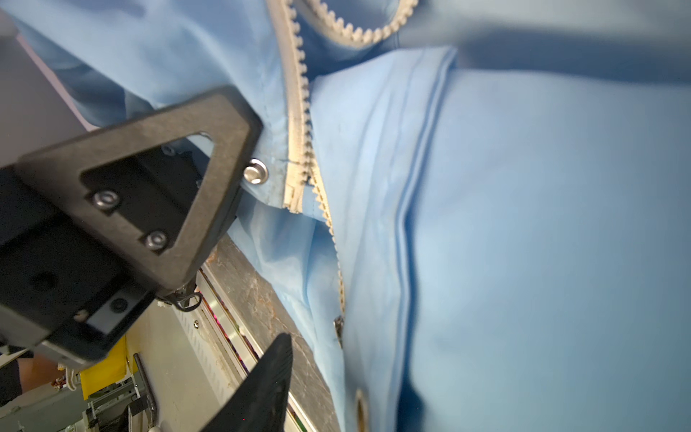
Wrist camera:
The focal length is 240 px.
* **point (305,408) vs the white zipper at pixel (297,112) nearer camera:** The white zipper at pixel (297,112)
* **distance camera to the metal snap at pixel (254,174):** 3.6 inches
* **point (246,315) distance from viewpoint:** 8.9 inches
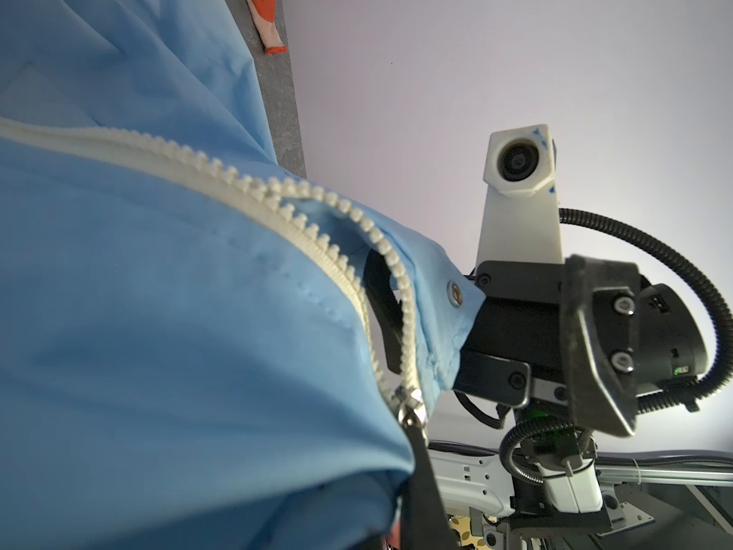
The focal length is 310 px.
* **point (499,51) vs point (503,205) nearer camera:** Point (503,205)
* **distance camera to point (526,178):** 6.6 inches
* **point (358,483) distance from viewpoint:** 2.7 inches
